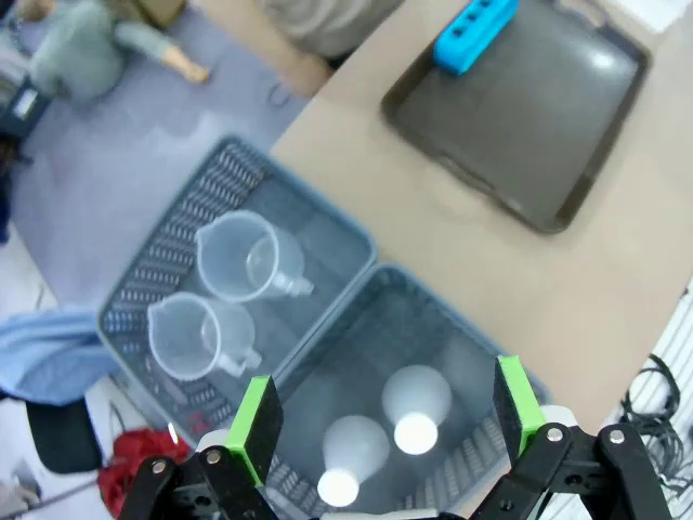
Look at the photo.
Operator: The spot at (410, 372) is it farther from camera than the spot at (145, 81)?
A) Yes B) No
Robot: B
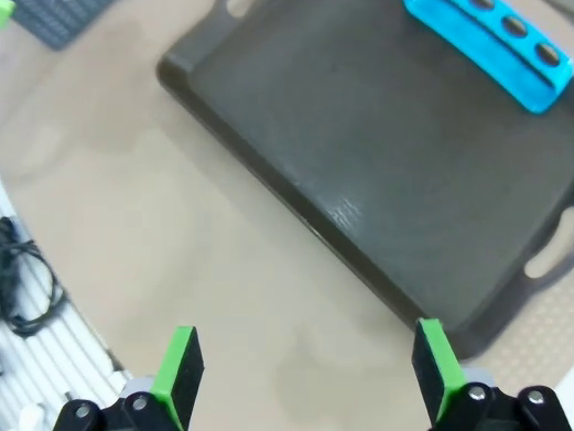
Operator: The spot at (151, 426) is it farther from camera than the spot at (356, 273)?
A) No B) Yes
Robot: A
